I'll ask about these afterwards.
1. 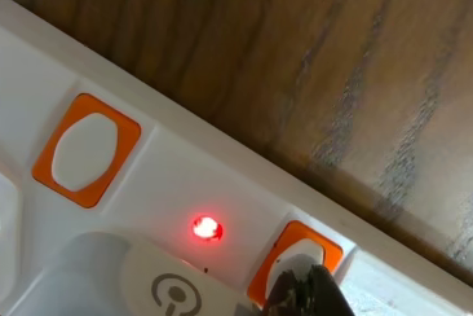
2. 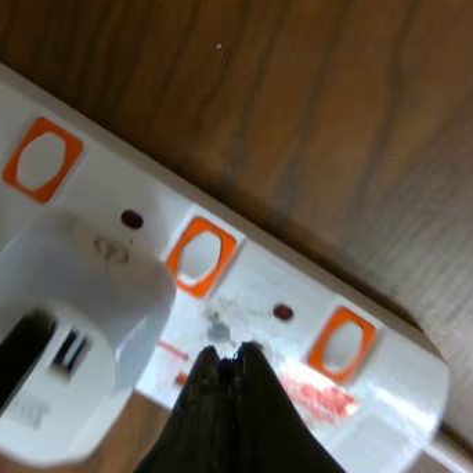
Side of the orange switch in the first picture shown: left.
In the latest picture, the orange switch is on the right.
